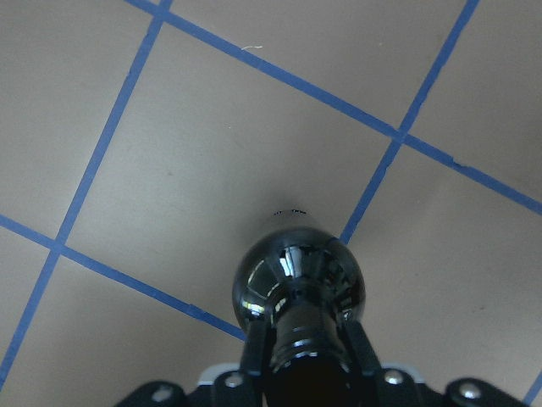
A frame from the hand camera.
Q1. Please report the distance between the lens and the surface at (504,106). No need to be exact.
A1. 36 centimetres

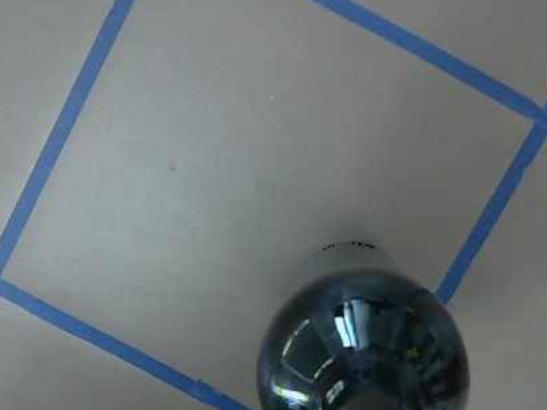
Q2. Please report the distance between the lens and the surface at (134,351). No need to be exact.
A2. 38 centimetres

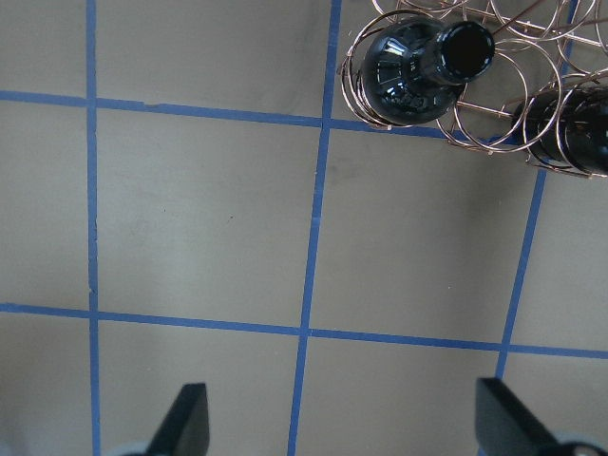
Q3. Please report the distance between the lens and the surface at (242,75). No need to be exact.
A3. 45 centimetres

